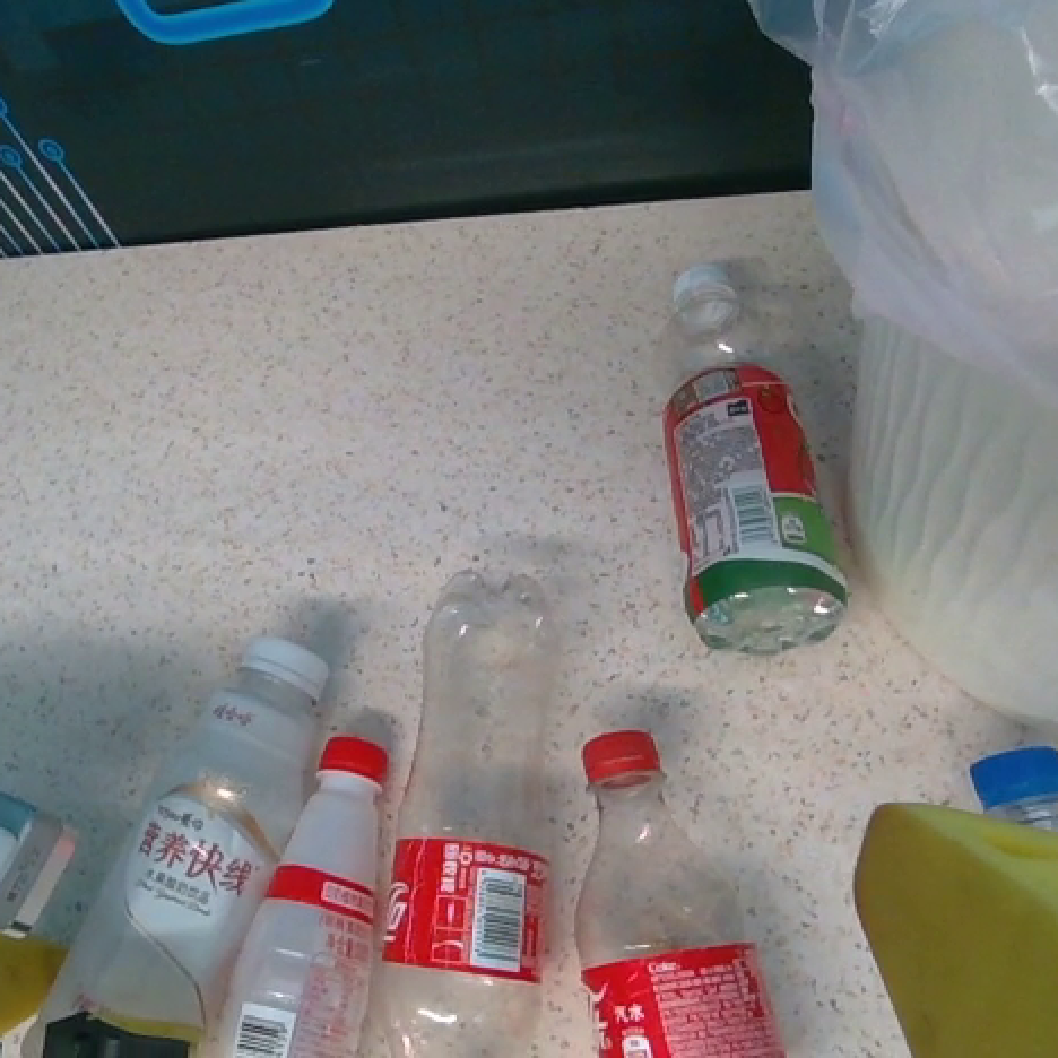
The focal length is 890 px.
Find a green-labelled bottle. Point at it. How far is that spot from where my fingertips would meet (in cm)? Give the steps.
Where the fingertips would meet: pixel (416, 853), depth ≈ 9.3 cm
Green-labelled bottle: pixel (740, 505), depth ≈ 36.1 cm
Forward = object depth - fingertip depth = 36.1 - 9.3 = 26.8 cm
Right of the fingertips ≈ 13.6 cm
Down from the fingertips ≈ -4.2 cm
Distance = √(forward² + right² + down²) = √(26.8² + 13.6² + (-4.2)²) = 30.3 cm
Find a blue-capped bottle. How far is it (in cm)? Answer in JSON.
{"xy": [1029, 781], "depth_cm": 30.8}
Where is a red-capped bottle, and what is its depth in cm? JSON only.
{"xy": [649, 878], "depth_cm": 32.3}
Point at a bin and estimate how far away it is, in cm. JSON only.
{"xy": [966, 493], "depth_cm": 25.3}
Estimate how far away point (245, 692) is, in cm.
40.0
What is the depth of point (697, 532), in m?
0.370
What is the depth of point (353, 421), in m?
0.526
